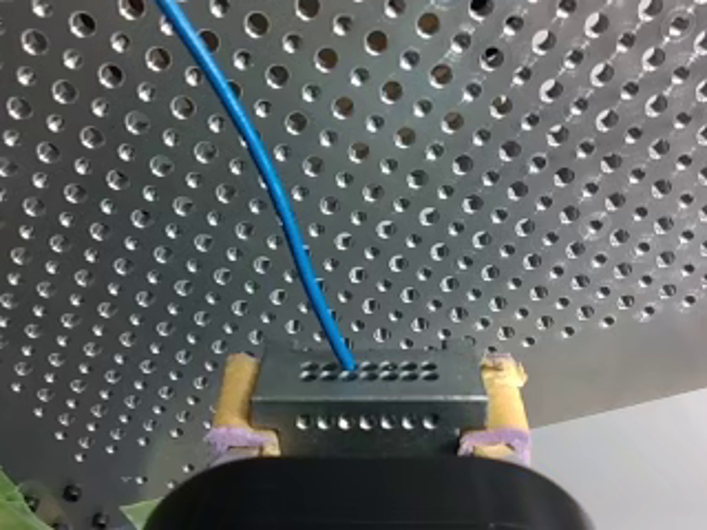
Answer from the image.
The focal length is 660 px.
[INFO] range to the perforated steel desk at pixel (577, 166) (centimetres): 28.7
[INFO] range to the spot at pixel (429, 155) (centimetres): 28.3
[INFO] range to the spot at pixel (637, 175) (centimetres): 29.3
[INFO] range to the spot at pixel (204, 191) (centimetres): 28.7
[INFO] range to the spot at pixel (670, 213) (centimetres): 30.2
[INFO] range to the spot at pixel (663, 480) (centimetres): 41.8
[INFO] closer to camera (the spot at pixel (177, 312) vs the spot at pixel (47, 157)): spot at pixel (47, 157)
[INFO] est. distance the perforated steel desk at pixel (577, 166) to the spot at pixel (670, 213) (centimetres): 5.3
